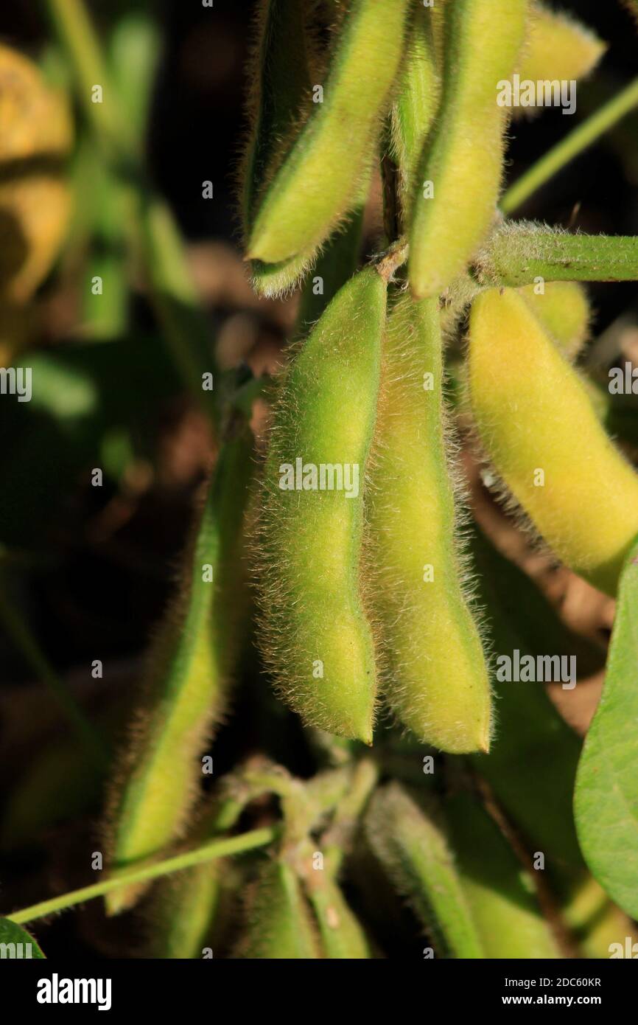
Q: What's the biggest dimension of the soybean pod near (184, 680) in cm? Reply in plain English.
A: Probably 5.1 centimeters.
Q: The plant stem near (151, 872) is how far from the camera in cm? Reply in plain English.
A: Looks like 16.5 centimeters.
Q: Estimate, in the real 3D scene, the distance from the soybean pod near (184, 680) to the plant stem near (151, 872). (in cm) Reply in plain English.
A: They're about 2.0 centimeters apart.
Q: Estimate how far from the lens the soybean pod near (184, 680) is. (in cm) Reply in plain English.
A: The soybean pod near (184, 680) sits about 16.7 centimeters away.
